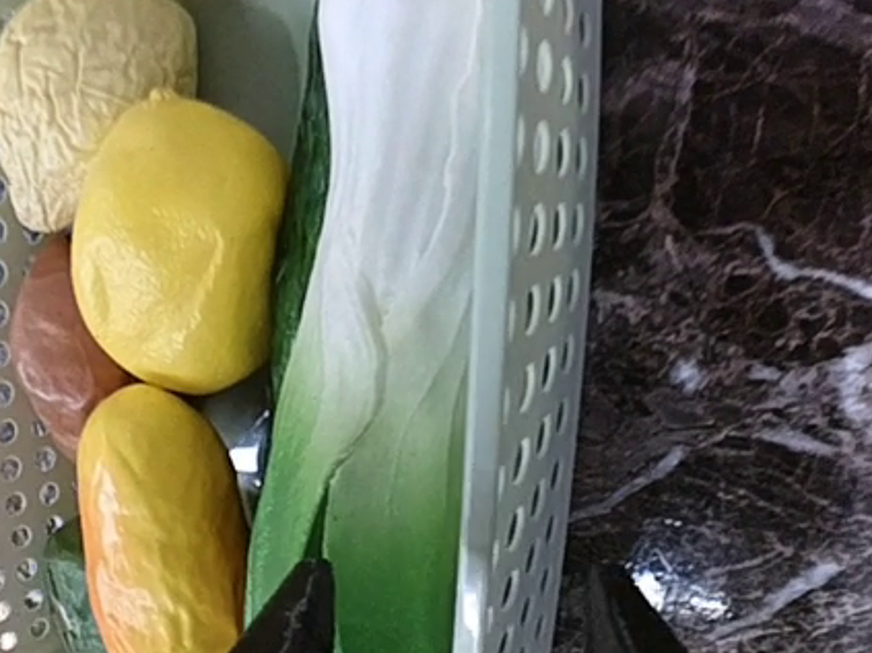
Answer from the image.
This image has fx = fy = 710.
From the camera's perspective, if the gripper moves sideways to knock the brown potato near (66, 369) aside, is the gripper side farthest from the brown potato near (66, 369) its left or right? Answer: right
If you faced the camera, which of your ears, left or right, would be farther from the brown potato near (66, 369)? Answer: left
